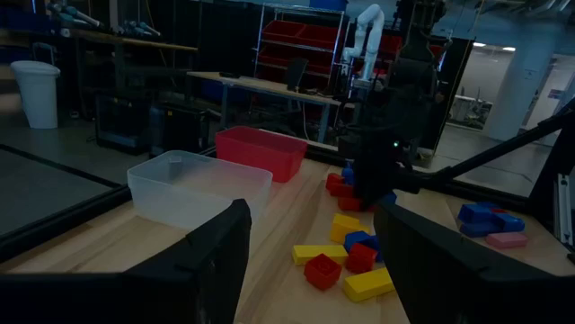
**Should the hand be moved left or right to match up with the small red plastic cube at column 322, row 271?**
Right for the small red plastic cube at column 322, row 271.

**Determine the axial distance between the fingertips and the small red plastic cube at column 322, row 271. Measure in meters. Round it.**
Roughly 0.18 m ahead of the tips.

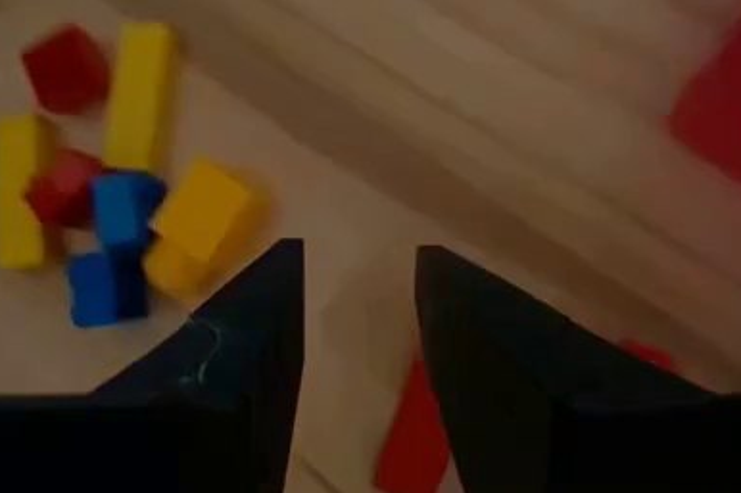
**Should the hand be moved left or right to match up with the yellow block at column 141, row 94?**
Left for the yellow block at column 141, row 94.

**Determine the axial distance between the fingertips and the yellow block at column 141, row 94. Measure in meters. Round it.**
Roughly 0.20 m ahead of the tips.

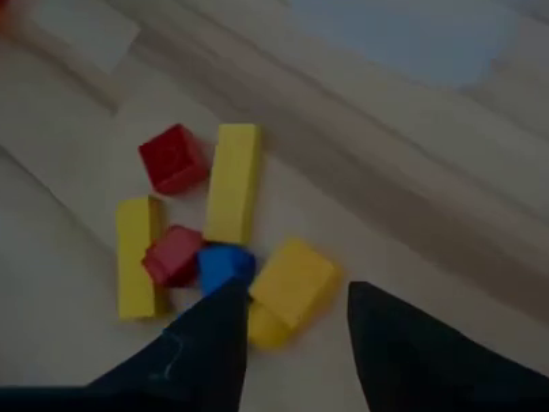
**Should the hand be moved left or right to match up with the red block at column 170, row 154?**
Left for the red block at column 170, row 154.

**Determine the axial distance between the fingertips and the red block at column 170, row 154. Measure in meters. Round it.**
Roughly 0.17 m ahead of the tips.

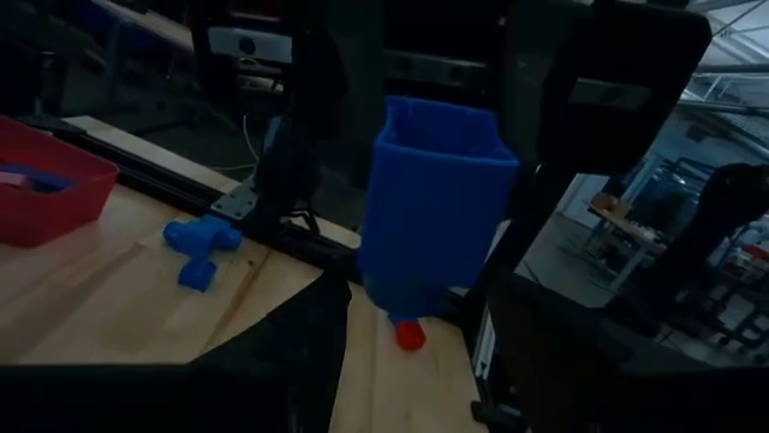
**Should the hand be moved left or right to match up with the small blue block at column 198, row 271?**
Left for the small blue block at column 198, row 271.

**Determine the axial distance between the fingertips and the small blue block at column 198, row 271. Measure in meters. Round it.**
Roughly 0.30 m ahead of the tips.

